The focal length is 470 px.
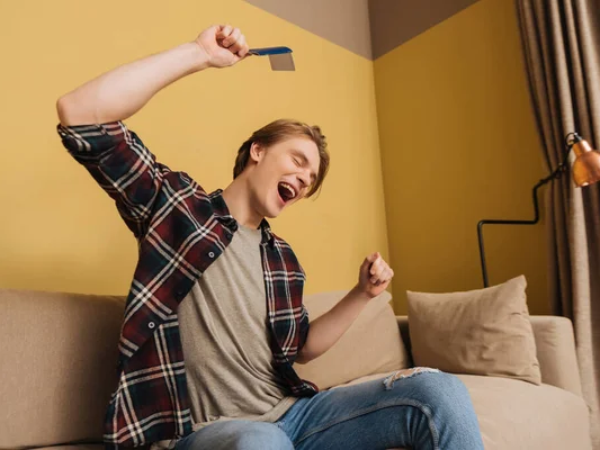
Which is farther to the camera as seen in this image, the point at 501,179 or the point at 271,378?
the point at 501,179

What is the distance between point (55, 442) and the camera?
3.30 feet

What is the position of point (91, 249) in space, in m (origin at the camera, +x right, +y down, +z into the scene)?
(-0.69, 0.08, 1.54)

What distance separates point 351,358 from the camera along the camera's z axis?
1.68m

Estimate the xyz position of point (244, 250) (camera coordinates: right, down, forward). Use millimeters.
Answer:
(-128, 59, 1087)

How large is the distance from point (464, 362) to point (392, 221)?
127cm

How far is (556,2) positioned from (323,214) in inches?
53.7

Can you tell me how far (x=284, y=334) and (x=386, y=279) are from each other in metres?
0.26

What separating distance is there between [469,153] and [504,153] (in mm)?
182

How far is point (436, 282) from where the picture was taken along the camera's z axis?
2565mm

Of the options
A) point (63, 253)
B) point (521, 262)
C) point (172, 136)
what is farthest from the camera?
point (521, 262)

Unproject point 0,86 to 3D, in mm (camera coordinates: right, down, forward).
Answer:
(-898, -417, 1393)

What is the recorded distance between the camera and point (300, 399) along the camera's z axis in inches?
40.6

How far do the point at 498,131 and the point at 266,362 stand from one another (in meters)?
1.86

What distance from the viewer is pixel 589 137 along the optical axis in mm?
1924

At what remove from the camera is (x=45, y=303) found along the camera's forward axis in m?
1.07

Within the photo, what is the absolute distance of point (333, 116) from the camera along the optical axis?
2.59 m

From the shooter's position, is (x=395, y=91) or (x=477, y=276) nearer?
(x=477, y=276)

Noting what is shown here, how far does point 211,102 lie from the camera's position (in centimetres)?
198

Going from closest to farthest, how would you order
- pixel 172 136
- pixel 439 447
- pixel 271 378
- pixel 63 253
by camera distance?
pixel 439 447 < pixel 271 378 < pixel 63 253 < pixel 172 136

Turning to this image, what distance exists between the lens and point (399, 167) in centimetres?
279

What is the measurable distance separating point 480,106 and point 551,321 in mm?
1204

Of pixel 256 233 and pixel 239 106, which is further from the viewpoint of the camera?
pixel 239 106
